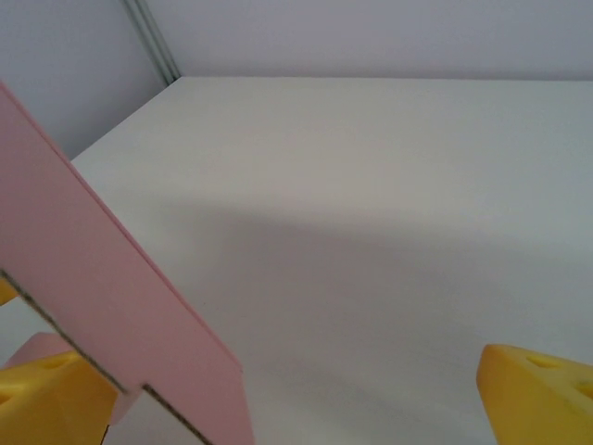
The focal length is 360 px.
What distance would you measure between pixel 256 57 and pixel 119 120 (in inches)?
12.66

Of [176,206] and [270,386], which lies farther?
[176,206]

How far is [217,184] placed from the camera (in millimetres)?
475

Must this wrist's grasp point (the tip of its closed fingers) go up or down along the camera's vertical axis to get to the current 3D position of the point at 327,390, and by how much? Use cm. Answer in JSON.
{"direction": "down", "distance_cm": 8.8}

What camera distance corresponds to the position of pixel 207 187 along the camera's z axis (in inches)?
18.67

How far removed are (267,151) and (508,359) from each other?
1.453 feet

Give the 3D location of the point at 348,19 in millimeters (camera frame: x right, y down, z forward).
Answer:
(78, -309, 550)

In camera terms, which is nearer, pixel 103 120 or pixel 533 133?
pixel 533 133

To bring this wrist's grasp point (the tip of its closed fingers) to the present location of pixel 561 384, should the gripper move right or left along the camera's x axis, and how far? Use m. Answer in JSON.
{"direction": "right", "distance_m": 0.050}

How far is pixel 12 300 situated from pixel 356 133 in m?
0.461

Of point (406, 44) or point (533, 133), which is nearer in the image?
point (533, 133)

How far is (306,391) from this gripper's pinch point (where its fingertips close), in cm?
19.6

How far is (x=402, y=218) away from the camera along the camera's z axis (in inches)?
14.04

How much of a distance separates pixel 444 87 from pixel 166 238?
0.416 m

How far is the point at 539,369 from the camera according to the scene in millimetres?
76

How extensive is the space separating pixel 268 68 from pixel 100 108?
1.143ft

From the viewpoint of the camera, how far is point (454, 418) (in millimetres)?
233

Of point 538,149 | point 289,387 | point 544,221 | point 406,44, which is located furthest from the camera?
point 406,44

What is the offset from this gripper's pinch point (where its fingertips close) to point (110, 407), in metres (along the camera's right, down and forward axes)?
(-0.048, 0.011, -0.004)

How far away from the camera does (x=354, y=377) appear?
10.47 inches

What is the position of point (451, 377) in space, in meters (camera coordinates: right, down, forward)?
(0.107, 0.108, 0.249)

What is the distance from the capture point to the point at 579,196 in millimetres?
322

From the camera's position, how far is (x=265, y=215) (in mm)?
409

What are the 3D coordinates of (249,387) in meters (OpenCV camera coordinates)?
(-0.038, 0.128, 0.280)

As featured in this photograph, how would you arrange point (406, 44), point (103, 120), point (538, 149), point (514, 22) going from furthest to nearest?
point (103, 120)
point (406, 44)
point (514, 22)
point (538, 149)

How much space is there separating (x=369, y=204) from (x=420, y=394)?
0.629ft

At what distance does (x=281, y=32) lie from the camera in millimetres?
622
